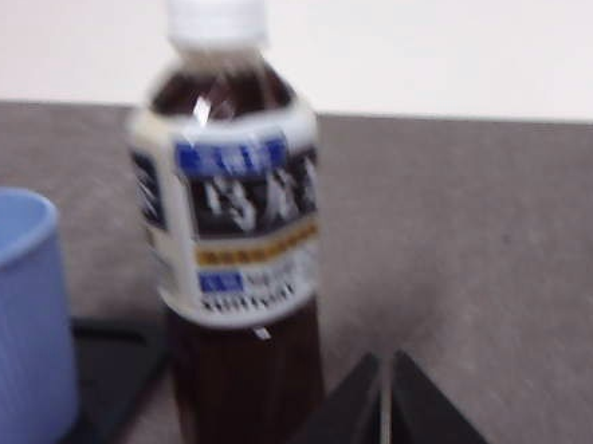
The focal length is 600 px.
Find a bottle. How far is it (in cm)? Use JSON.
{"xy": [224, 136], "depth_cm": 18.0}
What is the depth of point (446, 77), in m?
0.68
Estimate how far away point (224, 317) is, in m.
0.20
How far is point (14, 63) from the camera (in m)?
0.69
